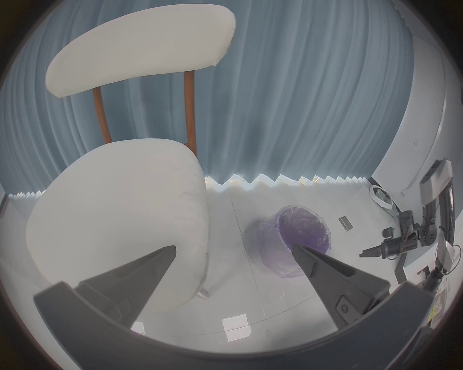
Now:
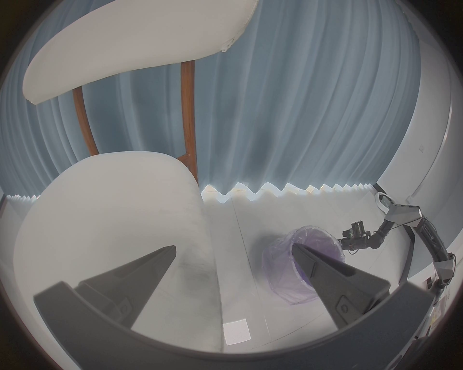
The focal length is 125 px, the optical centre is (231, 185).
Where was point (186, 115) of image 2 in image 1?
[188, 111]
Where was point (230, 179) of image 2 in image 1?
[226, 169]
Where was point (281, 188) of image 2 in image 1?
[274, 179]
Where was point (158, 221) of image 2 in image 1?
[170, 175]
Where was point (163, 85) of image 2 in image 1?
[167, 87]
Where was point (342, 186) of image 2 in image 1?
[335, 178]
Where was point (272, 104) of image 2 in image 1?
[261, 101]
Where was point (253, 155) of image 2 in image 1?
[247, 147]
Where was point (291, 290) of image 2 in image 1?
[280, 261]
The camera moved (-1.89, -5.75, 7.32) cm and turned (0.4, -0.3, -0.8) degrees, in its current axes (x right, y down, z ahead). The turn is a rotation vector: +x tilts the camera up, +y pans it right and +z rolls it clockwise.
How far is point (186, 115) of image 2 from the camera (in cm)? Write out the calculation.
Same point in image 1: (188, 111)
Lens distortion: too large to triangulate
Depth ≈ 24.4 cm
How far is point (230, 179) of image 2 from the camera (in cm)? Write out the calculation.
Same point in image 1: (226, 169)
Lens distortion: small
With the camera's turn undone = (226, 169) rotated by (-0.4, 0.3, 0.8) degrees = (227, 170)
Disparity in y = 170 - 179 = -9 px, too small to triangulate
Depth ≈ 66.7 cm
